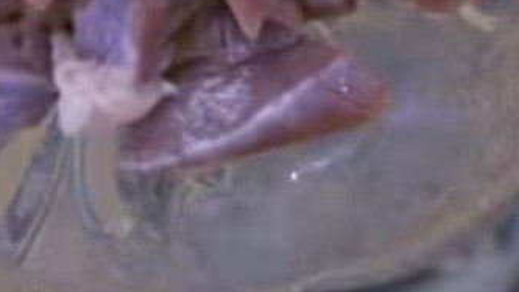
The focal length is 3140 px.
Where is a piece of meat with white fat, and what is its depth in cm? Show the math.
Location: (253, 108)
Endpoints: (122, 146), (377, 77)
Size in the image = sqrt((377 - 122)^2 + (146 - 77)^2) = 264 px
Physical size ≈ 4.4 cm
Depth = focal length * physical size / size in the image = 3140 * 4.4 / 264 = 52.3 cm
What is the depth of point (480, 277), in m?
0.631
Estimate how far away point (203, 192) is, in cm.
55.2
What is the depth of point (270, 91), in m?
0.523
